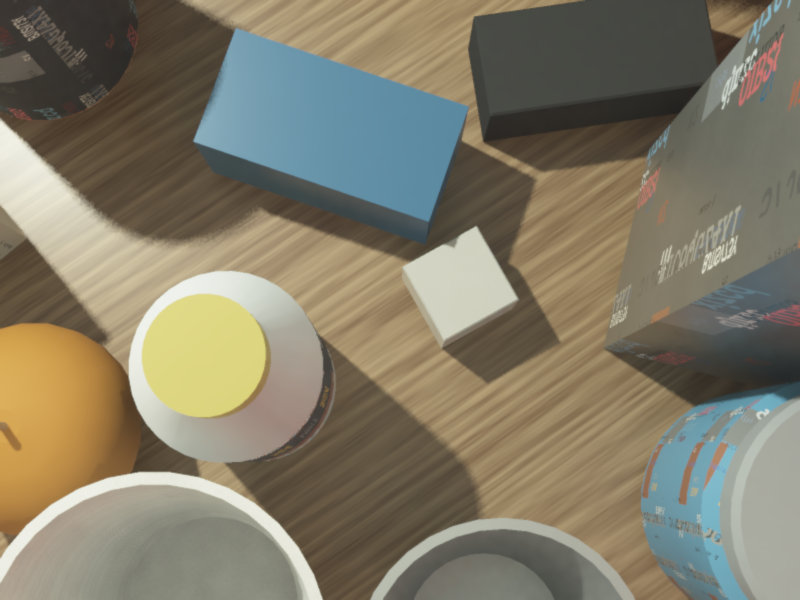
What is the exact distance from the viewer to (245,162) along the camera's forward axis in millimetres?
390

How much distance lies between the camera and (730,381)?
41.9 centimetres

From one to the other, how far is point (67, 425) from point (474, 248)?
138 millimetres

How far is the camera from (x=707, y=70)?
1.303 ft

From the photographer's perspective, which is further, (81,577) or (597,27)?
(597,27)

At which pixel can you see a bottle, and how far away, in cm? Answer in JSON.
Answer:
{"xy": [231, 370], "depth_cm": 29.6}

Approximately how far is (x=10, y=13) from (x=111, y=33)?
65mm

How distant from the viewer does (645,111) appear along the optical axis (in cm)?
42.0

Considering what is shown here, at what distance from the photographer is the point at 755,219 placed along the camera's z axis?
0.252 metres

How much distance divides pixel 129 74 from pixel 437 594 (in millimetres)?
208

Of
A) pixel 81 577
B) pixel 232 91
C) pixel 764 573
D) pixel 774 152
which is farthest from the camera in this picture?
pixel 232 91

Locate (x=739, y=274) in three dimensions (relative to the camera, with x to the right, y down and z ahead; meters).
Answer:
(0.070, -0.005, 0.254)

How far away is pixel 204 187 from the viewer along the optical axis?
427mm

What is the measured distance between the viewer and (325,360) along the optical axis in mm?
358

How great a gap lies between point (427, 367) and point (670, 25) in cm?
13.8

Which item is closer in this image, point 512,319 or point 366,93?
point 366,93

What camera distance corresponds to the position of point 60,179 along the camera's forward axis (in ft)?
1.400

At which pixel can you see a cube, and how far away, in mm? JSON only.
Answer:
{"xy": [459, 287], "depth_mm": 395}

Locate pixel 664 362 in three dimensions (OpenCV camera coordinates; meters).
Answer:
(0.090, 0.021, 0.416)
